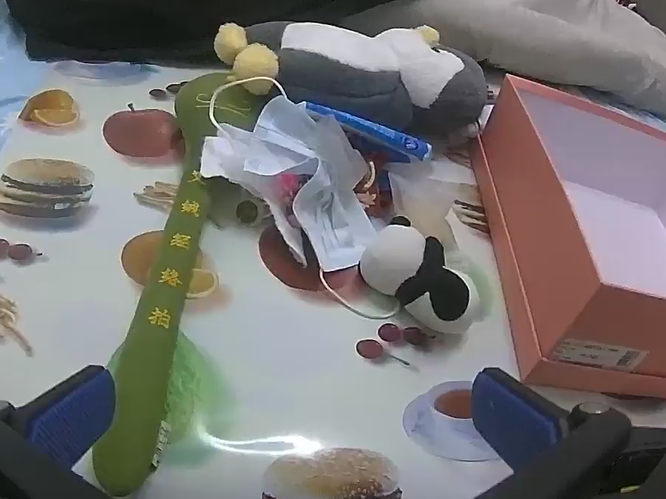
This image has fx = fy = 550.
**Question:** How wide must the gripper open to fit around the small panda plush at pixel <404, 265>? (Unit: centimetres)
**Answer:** 5.5 centimetres.

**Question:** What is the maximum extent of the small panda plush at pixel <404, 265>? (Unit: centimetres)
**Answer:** 10.3 centimetres.

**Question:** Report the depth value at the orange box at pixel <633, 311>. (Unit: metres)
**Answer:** 0.353 metres.

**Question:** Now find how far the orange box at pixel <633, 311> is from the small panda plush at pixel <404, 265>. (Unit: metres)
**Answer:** 0.186 metres.

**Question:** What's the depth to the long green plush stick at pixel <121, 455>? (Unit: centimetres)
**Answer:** 29.4 centimetres.

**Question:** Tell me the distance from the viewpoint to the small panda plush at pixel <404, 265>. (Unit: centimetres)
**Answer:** 43.2 centimetres.

